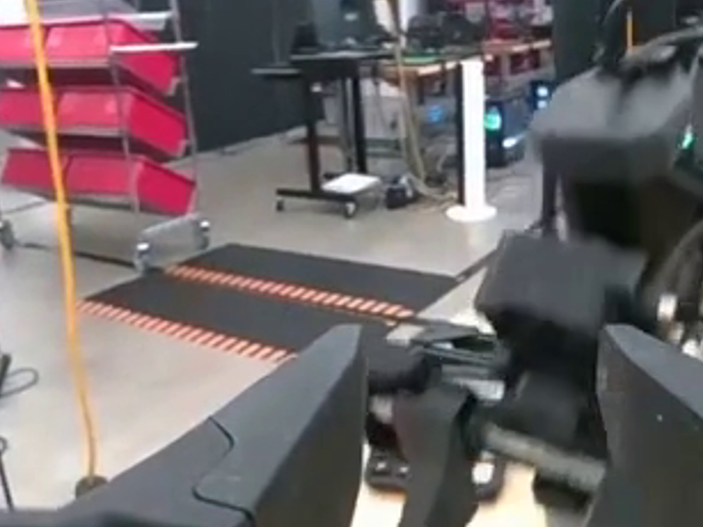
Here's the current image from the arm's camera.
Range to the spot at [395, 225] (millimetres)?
Looks like 4296 millimetres.
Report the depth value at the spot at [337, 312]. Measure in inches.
About 124.3 inches.
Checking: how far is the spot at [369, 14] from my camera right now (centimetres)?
Roughly 441.6 centimetres.
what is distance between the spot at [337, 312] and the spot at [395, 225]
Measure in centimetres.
It comes to 125.4 centimetres.
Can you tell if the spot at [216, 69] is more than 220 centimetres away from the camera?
yep
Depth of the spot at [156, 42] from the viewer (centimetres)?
The camera is 387.2 centimetres from the spot at [156, 42].
